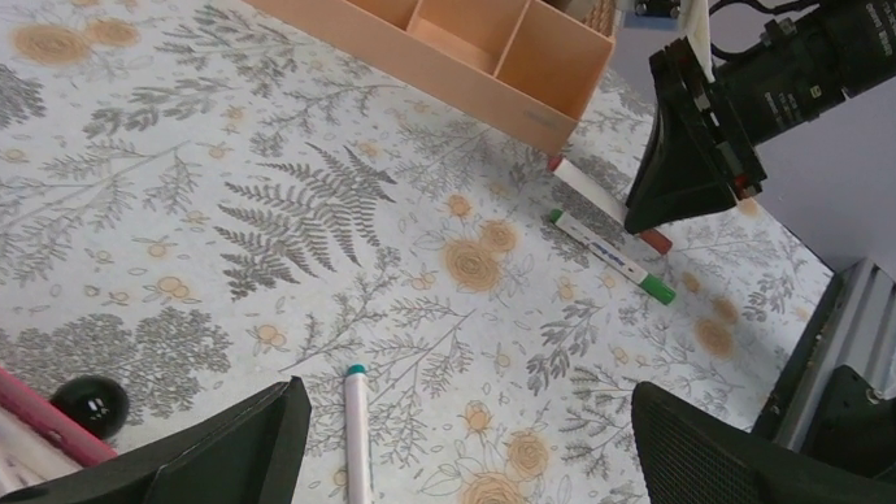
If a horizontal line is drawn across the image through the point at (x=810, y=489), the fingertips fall above it.
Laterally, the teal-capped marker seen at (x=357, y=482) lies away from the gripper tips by 5.8 centimeters to the left.
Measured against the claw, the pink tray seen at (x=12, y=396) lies left.
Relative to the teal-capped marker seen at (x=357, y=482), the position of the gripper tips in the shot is higher.
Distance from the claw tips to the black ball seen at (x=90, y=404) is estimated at 18.6 centimeters.
